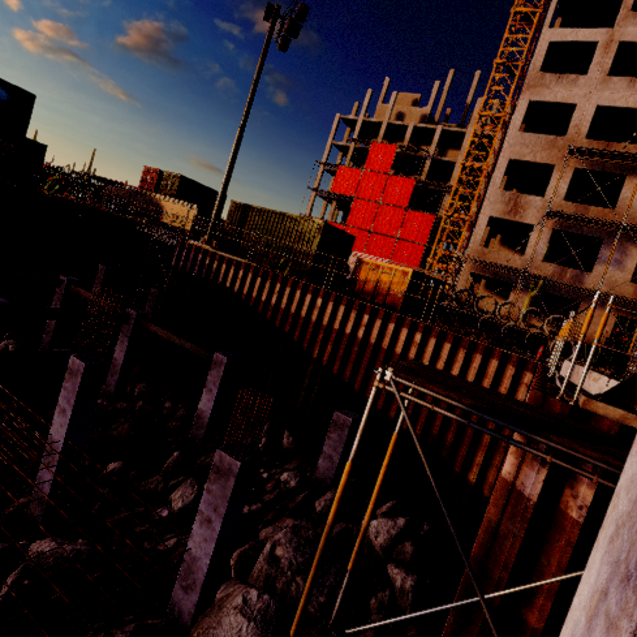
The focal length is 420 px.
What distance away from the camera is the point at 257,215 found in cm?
1937

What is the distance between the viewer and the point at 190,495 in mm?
11909

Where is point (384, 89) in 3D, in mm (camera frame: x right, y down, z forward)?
(10204, -35116, 62280)

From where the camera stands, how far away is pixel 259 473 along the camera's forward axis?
45.7 feet

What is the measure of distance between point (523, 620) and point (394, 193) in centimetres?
5395

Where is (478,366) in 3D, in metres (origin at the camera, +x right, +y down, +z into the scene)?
(5.00, 1.48, 12.84)

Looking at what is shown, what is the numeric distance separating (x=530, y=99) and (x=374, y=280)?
20.4 m

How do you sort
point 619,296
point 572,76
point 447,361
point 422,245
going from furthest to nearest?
point 422,245, point 572,76, point 619,296, point 447,361

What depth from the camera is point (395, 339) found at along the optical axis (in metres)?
14.3

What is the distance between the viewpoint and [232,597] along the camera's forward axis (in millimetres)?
8334

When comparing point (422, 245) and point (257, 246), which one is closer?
point (257, 246)

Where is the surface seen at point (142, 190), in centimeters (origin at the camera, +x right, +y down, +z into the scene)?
(-1717, -1258, 4114)

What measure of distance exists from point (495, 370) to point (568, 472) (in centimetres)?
805

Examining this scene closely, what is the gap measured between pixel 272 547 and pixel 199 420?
6406 millimetres

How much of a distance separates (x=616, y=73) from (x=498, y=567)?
36.0m

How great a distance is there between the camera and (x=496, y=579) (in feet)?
16.8

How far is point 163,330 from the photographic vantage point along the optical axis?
16.5 m

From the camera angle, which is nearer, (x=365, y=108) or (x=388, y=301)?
(x=388, y=301)

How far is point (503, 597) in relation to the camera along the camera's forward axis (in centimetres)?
511

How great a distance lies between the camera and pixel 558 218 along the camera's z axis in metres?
25.8

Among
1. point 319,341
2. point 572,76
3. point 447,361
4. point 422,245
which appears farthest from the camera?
point 422,245

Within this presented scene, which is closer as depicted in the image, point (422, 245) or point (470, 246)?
point (470, 246)

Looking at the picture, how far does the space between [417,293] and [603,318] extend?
33.6 ft
